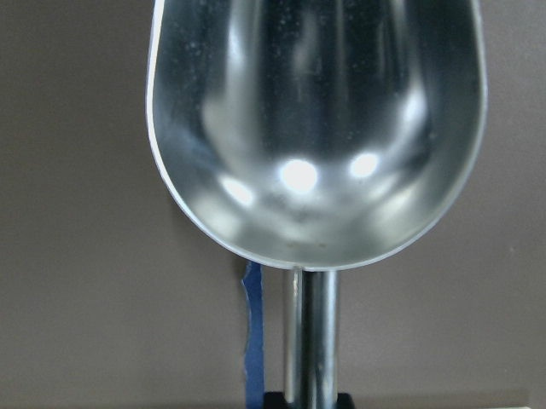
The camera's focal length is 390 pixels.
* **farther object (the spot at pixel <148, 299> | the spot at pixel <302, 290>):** the spot at pixel <148, 299>
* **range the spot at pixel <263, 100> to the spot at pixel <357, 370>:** 14.7 centimetres
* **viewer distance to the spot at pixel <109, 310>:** 19.0 centimetres
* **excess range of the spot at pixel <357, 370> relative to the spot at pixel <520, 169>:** 3.1 centimetres
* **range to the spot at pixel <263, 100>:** 13.6 centimetres
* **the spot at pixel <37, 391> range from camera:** 20.3 centimetres
